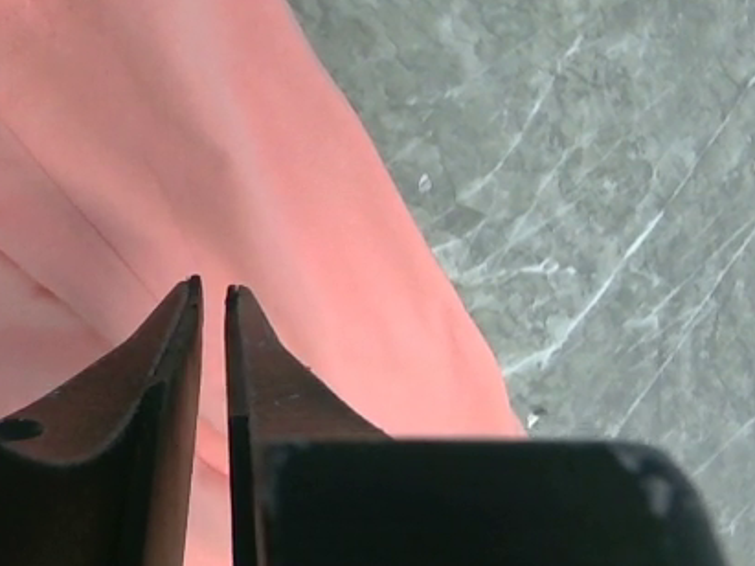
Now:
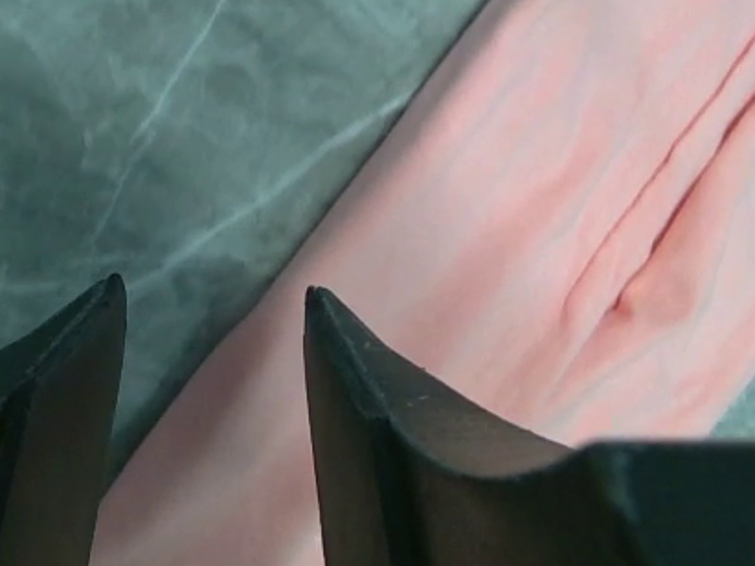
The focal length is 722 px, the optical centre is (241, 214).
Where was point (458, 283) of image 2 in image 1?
out of view
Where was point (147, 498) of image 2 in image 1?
out of view
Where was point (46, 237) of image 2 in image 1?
out of view
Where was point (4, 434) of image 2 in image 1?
on the gripper
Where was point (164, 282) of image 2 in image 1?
out of view
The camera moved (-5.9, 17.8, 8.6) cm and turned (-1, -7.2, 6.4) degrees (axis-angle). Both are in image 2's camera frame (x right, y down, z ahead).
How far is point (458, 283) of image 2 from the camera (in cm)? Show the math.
In image 1: out of view, so can't triangulate
Depth: about 21.7 cm
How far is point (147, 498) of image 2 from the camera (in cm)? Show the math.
In image 1: out of view, so can't triangulate
Depth: about 19.6 cm
